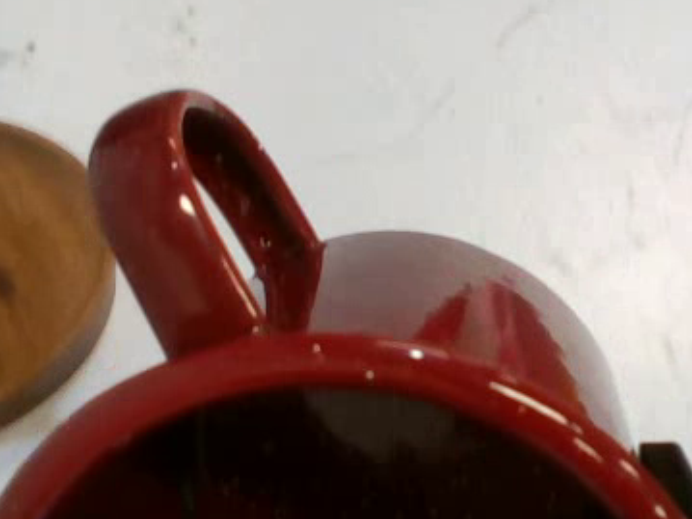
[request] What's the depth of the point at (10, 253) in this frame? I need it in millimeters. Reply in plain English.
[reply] The camera sees the point at (10, 253) at a depth of 396 mm.
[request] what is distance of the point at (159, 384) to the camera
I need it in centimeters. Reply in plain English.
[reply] The point at (159, 384) appears at a camera distance of 12.3 cm.
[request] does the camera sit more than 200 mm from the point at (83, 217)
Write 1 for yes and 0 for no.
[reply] 1
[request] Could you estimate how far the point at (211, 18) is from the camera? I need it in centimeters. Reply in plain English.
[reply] The camera is separated from the point at (211, 18) by 51.9 cm.
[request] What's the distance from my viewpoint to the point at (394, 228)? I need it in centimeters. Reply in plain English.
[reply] Seen from the camera, the point at (394, 228) lies at a depth of 42.7 cm.
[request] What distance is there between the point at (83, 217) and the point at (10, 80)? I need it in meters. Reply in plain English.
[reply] The point at (10, 80) lies at a distance from the point at (83, 217) of about 0.117 m.
